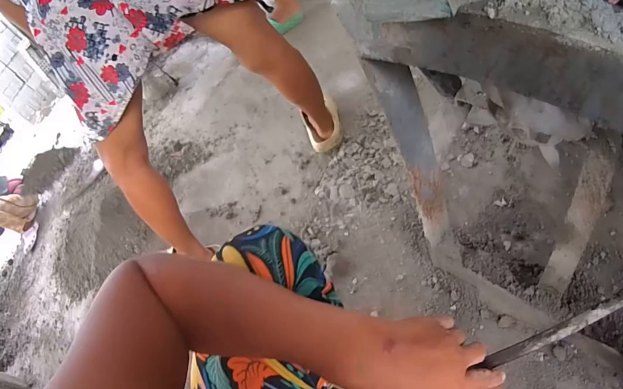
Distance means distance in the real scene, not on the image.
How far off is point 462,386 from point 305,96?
0.670 meters

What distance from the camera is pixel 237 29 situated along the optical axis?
1.828 ft

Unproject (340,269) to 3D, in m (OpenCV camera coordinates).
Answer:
(0.064, 0.163, 0.774)

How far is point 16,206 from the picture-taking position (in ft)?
5.313

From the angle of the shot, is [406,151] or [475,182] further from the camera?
[475,182]

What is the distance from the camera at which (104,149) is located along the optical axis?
60.2 centimetres

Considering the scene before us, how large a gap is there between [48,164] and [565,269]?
1510 mm

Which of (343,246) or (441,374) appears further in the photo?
(343,246)

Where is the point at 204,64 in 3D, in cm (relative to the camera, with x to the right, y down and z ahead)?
(-52.3, -66.7, 166.7)

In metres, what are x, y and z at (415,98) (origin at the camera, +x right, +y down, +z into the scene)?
(0.117, -0.110, 0.385)

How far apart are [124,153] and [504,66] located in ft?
2.111

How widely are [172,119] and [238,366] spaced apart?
139.2cm

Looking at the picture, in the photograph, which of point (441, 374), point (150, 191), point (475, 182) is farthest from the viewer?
point (475, 182)

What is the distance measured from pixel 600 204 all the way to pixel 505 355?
299 mm

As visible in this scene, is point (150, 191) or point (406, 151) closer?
point (406, 151)

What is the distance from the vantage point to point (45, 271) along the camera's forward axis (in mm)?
1447

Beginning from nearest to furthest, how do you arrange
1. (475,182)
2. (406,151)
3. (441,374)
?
(441,374) → (406,151) → (475,182)

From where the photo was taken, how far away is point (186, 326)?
0.257 meters

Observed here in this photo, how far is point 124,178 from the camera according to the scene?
0.654m

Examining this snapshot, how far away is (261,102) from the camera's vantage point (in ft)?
4.055

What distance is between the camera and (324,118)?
924 mm

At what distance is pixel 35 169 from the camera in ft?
3.493

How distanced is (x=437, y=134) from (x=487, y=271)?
267 mm
